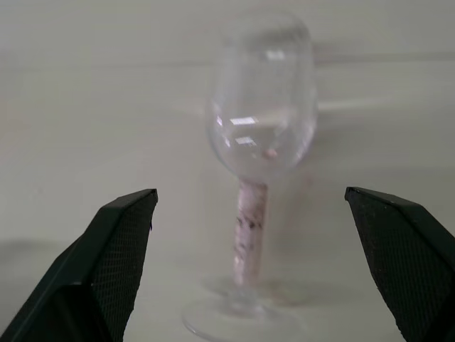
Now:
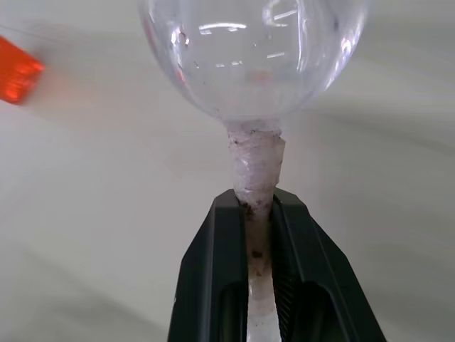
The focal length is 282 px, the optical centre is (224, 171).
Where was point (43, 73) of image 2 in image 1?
out of view
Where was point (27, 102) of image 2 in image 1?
out of view
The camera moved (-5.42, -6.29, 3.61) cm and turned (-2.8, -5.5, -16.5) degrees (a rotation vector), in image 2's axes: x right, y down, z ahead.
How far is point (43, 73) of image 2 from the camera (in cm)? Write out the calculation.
Match in image 1: out of view, so can't triangulate
Depth ≈ 28.1 cm
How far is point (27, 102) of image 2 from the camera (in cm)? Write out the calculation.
Match in image 1: out of view, so can't triangulate
Depth ≈ 28.0 cm
